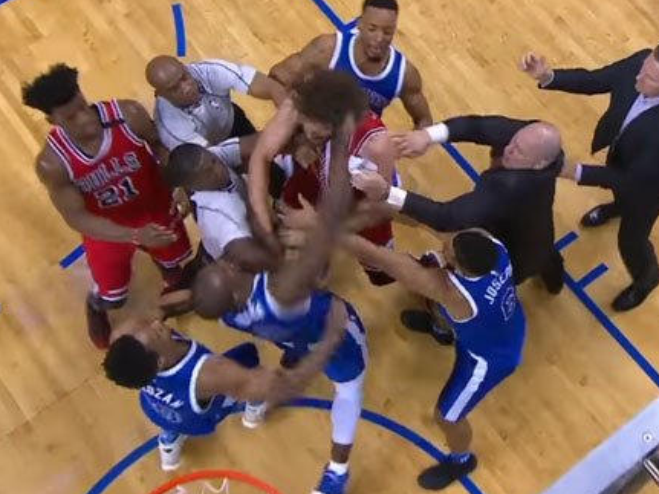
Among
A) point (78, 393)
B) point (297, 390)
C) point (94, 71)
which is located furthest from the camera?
point (94, 71)

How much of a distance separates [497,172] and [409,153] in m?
0.39

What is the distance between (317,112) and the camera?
3.10 metres

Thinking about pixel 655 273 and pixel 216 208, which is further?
pixel 655 273

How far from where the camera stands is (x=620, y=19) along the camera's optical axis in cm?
471

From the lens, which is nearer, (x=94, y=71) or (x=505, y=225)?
(x=505, y=225)

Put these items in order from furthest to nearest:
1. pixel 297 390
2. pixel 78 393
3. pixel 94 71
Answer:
pixel 94 71 > pixel 78 393 > pixel 297 390

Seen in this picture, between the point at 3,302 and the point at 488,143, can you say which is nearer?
the point at 488,143

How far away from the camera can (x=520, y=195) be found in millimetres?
3175

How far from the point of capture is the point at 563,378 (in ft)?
12.7

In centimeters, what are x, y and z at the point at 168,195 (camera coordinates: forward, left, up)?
(357, 58, 19)

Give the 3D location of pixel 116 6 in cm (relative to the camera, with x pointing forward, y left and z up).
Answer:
(478, 103, 116)

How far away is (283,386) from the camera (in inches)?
118

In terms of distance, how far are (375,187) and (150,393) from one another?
0.98 m

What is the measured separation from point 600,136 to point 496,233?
0.60 meters

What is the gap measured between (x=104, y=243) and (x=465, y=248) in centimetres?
137

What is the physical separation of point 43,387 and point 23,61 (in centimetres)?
161

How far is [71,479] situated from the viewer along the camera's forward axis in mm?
3720

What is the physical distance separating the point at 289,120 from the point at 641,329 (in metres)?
1.74

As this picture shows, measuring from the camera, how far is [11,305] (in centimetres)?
407

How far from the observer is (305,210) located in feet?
10.8

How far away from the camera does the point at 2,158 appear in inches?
173

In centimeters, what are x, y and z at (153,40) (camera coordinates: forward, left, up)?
(468, 83, 98)
